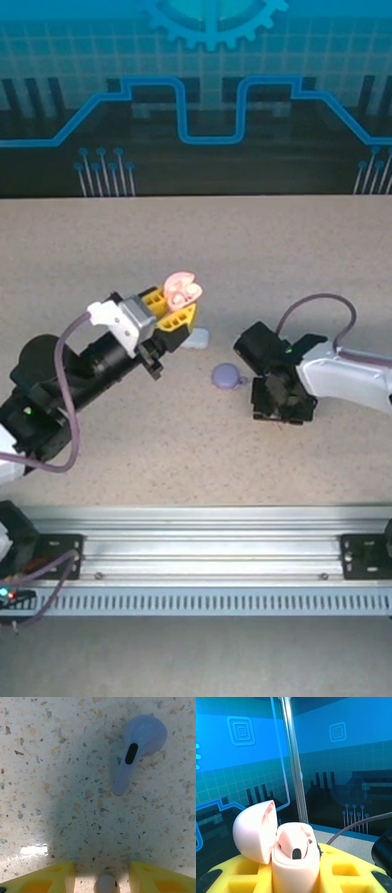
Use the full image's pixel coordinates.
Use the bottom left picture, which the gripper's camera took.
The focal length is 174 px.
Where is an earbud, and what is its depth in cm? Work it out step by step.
Pixel: (106, 890)
Endpoints: (94, 891), (120, 891)
Size in pixels = 120 - 94 = 26 px
True size ≈ 1.3 cm
Distance = focal length * true size / size in pixels = 174 * 1.3 / 26 = 8.7 cm
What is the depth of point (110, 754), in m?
0.075
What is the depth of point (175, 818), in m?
0.083
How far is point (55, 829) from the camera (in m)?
0.088
